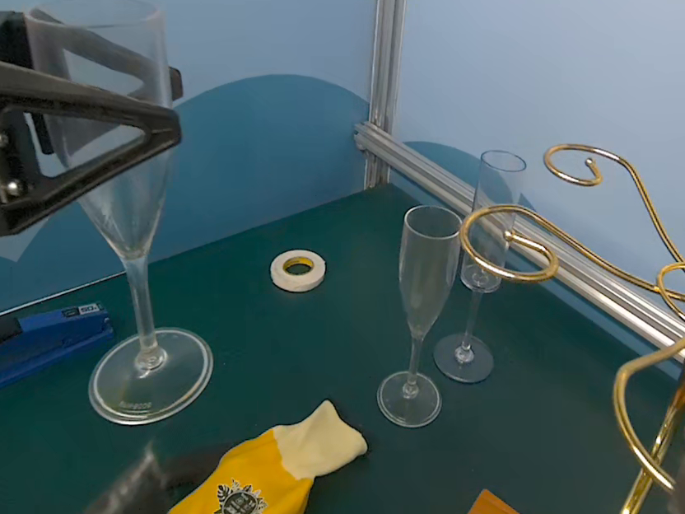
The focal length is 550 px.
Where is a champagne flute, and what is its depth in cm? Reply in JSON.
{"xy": [428, 254], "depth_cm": 49.8}
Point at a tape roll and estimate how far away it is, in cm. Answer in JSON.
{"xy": [296, 282], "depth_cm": 75.5}
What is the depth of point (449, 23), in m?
0.847
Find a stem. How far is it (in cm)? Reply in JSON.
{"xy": [148, 357], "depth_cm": 58.2}
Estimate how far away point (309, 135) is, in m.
0.907
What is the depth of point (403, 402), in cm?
60.0
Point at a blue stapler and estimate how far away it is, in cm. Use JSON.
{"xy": [0, 350], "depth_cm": 58.1}
